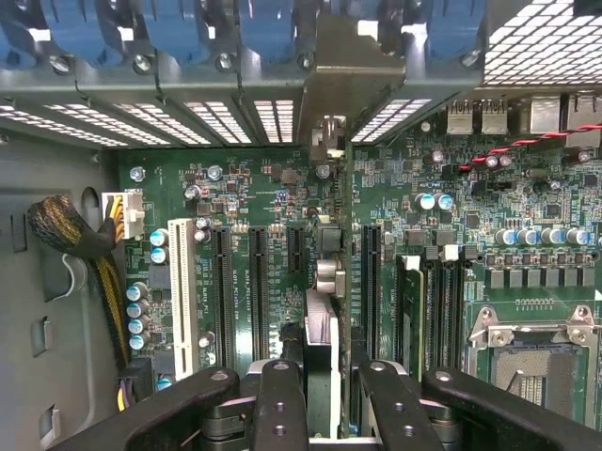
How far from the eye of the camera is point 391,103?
0.370 ft

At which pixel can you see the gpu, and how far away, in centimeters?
(321, 329), 13.1 centimeters

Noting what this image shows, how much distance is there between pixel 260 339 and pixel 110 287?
0.084 metres

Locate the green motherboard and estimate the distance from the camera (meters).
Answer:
(255,188), 0.203 meters

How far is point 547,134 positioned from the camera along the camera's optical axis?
0.158 metres

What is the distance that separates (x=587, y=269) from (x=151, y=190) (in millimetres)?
244

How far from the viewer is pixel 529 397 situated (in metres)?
0.214

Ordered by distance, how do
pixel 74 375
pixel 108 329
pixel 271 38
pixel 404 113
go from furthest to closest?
1. pixel 108 329
2. pixel 74 375
3. pixel 404 113
4. pixel 271 38

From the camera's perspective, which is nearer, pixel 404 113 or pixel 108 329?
pixel 404 113

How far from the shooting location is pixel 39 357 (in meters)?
0.147

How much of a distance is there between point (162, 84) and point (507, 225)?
0.193m

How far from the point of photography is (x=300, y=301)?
0.684 ft

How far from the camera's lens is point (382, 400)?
0.290 feet

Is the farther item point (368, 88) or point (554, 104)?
point (554, 104)

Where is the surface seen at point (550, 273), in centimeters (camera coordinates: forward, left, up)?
(20.3, -13.9, -2.4)

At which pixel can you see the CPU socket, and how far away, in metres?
(535, 367), 0.212 metres

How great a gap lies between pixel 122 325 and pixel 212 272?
5.6 centimetres

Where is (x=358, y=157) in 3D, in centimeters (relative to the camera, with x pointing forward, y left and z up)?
(20.3, -3.2, 4.0)

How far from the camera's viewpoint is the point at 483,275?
20.9 centimetres

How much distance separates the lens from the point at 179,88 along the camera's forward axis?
9.5 cm
